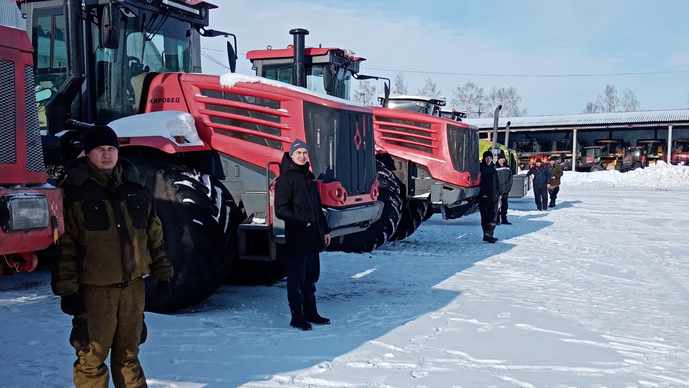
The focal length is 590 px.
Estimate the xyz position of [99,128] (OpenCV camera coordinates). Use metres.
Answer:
(-1.24, -0.33, 2.97)

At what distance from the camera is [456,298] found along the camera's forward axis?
5995 millimetres

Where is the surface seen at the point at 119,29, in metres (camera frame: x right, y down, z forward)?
(-1.95, -1.42, 5.10)

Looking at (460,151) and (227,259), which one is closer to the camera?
(227,259)

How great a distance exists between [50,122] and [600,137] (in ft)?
147

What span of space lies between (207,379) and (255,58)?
7.07 m

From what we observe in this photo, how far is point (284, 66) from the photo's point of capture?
384 inches

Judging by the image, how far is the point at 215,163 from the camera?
18.0 feet

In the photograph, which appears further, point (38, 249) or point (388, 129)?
point (388, 129)

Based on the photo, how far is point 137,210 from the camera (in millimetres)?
3047

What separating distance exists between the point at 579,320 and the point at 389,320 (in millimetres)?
1687

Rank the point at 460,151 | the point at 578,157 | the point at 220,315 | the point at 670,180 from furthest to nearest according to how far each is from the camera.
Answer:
1. the point at 578,157
2. the point at 670,180
3. the point at 460,151
4. the point at 220,315

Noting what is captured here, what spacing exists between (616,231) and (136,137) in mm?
9655

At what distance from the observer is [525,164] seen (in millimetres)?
39193

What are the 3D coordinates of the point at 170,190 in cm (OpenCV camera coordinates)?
(-145, -3, 491)

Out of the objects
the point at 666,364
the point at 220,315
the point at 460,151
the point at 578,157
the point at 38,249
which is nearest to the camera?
the point at 38,249

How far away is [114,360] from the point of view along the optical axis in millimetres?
3057

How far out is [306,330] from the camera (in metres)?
4.77

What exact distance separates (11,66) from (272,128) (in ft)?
8.88

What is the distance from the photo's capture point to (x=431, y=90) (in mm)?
75098

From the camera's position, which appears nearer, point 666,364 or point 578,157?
point 666,364

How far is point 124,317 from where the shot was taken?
9.84ft

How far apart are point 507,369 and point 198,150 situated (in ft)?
10.5
